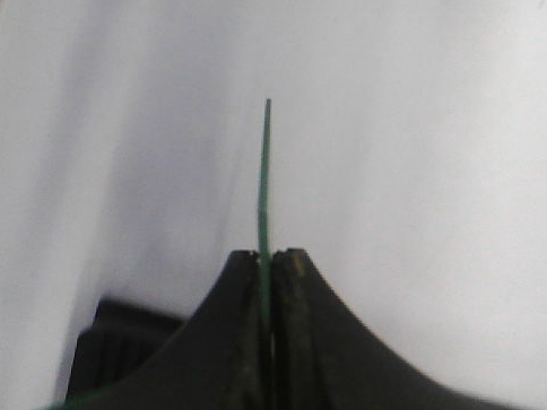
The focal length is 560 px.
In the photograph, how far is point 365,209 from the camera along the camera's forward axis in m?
0.313

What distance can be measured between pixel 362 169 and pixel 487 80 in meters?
0.086

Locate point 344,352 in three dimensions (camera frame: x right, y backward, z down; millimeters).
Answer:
(9, -76, 19)

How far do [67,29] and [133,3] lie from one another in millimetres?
44

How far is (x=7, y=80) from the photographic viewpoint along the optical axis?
0.333 m

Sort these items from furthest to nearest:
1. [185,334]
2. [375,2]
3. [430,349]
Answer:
[375,2] → [430,349] → [185,334]

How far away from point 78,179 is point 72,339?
9.1 cm

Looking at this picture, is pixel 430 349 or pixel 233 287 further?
pixel 430 349

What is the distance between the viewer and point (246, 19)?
329 millimetres

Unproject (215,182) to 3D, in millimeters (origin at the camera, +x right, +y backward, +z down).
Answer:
(-34, -323, -13)

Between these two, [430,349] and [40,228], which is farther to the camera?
[40,228]

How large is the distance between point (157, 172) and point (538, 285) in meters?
0.217

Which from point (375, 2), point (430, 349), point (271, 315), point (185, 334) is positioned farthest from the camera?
point (375, 2)

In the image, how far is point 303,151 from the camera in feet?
1.050

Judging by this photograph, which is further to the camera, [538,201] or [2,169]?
[2,169]

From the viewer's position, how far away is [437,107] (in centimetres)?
31.4

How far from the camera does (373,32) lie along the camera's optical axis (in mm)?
322

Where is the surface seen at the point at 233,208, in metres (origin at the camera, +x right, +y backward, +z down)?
(-0.023, -0.321, 0.002)

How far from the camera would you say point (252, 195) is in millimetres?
321

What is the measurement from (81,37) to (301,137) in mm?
149

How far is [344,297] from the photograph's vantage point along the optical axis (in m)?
0.310

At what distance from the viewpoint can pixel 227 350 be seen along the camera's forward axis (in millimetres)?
77

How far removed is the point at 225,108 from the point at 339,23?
0.278ft
